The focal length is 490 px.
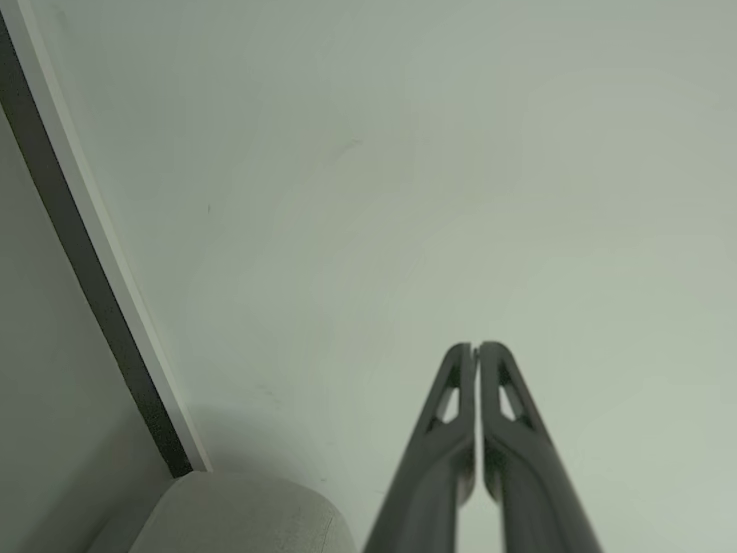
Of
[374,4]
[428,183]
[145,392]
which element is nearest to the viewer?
[374,4]

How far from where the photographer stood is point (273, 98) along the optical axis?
1.843 ft

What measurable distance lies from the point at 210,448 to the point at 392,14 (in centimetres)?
70.3

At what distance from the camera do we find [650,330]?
1.980ft

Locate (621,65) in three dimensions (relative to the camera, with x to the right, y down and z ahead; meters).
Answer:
(0.254, -0.216, 0.476)

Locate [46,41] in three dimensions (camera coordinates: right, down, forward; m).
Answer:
(-0.325, -0.239, 0.578)

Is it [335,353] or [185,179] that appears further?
[335,353]

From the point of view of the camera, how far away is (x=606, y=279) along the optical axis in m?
0.58

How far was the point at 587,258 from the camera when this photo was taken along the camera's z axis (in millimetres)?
575

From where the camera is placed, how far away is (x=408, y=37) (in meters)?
0.51

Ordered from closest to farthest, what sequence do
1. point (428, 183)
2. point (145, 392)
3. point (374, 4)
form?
point (374, 4)
point (428, 183)
point (145, 392)

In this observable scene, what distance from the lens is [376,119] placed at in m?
0.55

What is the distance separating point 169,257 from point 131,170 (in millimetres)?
112

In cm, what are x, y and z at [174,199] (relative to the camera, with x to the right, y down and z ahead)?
(-22.5, -8.9, 64.1)

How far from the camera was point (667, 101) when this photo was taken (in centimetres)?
48.0

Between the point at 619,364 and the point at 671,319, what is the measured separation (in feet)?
0.31

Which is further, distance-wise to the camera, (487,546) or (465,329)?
(487,546)

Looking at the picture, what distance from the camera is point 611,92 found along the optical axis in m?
0.49

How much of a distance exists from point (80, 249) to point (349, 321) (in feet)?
1.14

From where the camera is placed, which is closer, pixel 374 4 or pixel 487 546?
pixel 374 4

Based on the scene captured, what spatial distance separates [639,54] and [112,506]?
890mm

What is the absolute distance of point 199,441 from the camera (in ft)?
2.76

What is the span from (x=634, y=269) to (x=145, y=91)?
1.940 feet
